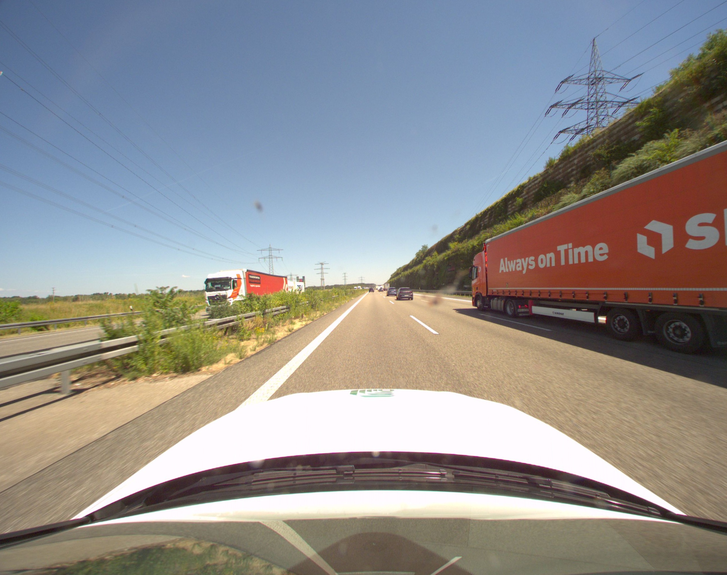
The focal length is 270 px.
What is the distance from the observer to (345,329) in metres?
10.2

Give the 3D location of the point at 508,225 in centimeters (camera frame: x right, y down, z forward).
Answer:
(1713, -729, 3341)

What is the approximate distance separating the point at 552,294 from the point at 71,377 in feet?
43.3

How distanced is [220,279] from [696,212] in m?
28.4

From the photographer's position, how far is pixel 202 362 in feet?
17.4

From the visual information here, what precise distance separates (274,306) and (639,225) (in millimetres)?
12858

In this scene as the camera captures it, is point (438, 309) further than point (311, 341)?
Yes

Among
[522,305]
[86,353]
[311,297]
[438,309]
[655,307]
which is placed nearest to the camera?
[86,353]

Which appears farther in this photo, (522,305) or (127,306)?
(127,306)

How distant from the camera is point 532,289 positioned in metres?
11.0

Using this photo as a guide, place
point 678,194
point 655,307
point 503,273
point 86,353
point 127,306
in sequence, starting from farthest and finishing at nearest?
point 127,306 > point 503,273 > point 655,307 > point 678,194 > point 86,353

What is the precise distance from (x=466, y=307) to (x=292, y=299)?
11944 millimetres

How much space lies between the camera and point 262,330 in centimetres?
858

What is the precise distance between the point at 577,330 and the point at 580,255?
236cm

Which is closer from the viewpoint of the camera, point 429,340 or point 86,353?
point 86,353

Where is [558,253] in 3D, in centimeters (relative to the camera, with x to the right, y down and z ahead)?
(658, -112, 944)

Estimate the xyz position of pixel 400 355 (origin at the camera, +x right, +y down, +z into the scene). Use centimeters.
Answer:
(73, 154, 614)

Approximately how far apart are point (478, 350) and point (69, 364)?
24.3ft

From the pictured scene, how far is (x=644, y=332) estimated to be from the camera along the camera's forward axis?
6.58 meters

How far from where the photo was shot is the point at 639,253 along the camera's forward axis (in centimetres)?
657

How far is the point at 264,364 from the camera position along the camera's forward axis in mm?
5628

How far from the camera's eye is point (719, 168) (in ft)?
16.4

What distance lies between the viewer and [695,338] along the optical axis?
5572 mm
